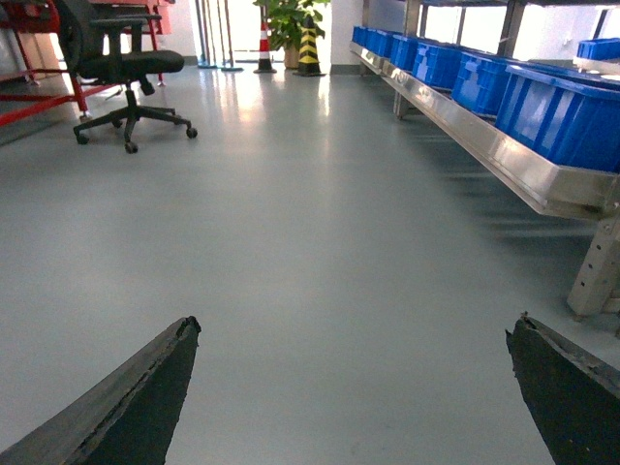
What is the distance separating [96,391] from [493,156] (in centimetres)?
112.8

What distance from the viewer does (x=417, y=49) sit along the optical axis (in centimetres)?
195.9

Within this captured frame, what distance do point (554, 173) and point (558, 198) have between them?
52 mm

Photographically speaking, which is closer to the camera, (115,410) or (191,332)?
(115,410)

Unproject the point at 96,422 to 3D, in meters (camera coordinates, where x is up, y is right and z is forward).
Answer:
(-0.031, -0.038, 0.067)

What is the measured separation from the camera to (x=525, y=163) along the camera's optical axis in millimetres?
896

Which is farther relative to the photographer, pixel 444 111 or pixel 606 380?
pixel 444 111

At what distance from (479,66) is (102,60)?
1.745 metres

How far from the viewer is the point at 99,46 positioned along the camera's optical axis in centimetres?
197.5

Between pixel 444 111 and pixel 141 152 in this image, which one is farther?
pixel 141 152

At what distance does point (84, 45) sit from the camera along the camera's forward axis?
1887 millimetres

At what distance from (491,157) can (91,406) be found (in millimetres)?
1133

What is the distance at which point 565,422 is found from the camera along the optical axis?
0.080 meters

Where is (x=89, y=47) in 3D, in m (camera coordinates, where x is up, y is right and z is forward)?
(0.962, -1.115, 1.917)

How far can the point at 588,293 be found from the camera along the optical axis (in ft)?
2.931

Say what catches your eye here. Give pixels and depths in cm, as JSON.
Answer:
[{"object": "rack leg", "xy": [596, 272], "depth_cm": 86.1}]

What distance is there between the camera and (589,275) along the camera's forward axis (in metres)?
0.884

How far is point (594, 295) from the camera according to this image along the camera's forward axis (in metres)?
0.899
